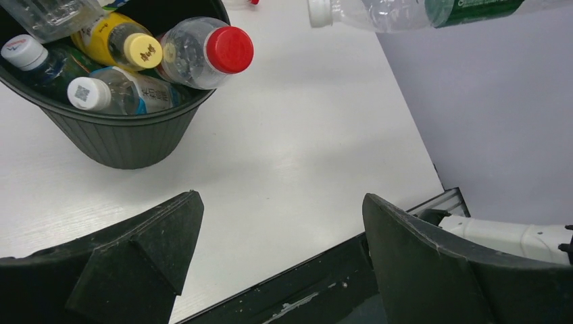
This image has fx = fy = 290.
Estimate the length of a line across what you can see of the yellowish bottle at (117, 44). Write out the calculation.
Actual size ≈ 5.4 cm
Edges: (106, 64), (133, 20)
Apparent size = √((133 − 106)² + (64 − 20)²) = 52 px
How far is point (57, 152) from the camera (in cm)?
47.2
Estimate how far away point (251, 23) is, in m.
0.708
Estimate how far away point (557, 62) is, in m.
0.624
